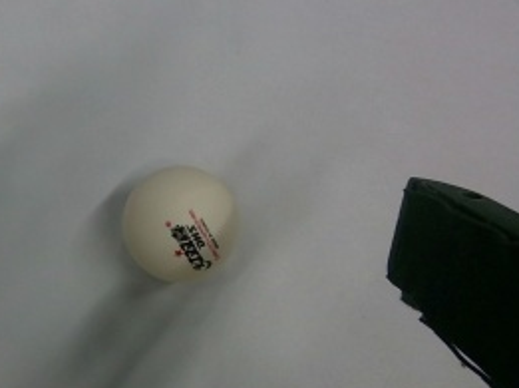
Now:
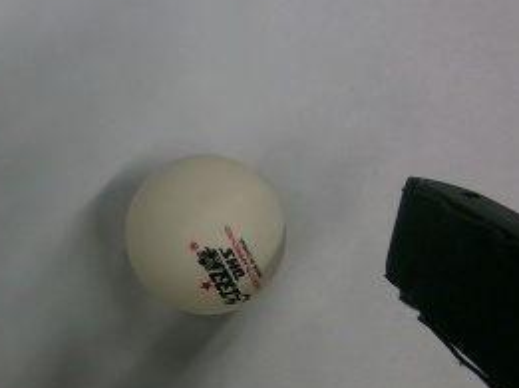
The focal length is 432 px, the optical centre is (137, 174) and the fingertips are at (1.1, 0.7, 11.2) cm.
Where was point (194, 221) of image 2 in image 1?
[167, 207]
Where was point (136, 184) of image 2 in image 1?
[129, 190]
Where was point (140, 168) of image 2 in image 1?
[134, 180]
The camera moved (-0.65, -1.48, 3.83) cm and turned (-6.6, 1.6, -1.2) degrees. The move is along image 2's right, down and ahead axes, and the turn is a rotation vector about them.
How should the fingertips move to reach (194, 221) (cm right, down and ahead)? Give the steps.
Match in image 1: (167, 207)
Lens distortion: small
Corrected for the turn = (167, 207) rotated by (6.6, -1.6, 1.2) degrees = (155, 158)
Shift in y = 158 - 221 = -63 px
Pixels from centre = 158 - 174 = -16 px
Depth = (focal length * move down - pixels from centre * move ahead) / shift = (432 * (-1.48) - (-16) * 3.83) / (-63) = (-639.36 - (-61.28)) / (-63) = -578.08 / (-63) = 9.2 cm
Right of the camera = (x - centre x) * depth / focal length = (194 - 137) * 9.2 / 432 = 1.2 cm
Down from the camera = (y - centre y) * depth / focal length = (221 - 174) * 9.2 / 432 = 1.0 cm
Offset = (right, down, depth) - fingertips = (1.2, 1.0, 9.2) - (1.1, 0.7, 11.2) = (0.1, 0.3, -2.0) cm
Is that point where the fingertips would close? yes
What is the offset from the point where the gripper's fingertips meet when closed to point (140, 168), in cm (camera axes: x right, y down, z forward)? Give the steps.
Match in image 1: (134, 180)
Lens distortion: small
Corrected for the turn = (134, 180) rotated by (6.6, -1.6, 1.2) degrees = (122, 130)
Shift in y = 130 - 168 = -38 px
Pixels from centre = 130 - 174 = -44 px
Depth = (focal length * move down - pixels from centre * move ahead) / shift = (432 * (-1.48) - (-44) * 3.83) / (-38) = (-639.36 - (-168.52)) / (-38) = -470.84 / (-38) = 12.4 cm
Right of the camera = (x - centre x) * depth / focal length = (140 - 137) * 12.4 / 432 = 0.1 cm
Down from the camera = (y - centre y) * depth / focal length = (168 - 174) * 12.4 / 432 = -0.2 cm
Offset = (right, down, depth) - fingertips = (0.1, -0.2, 12.4) - (1.1, 0.7, 11.2) = (-1.0, -0.9, 1.2) cm
Is that point where the fingertips would close? maybe
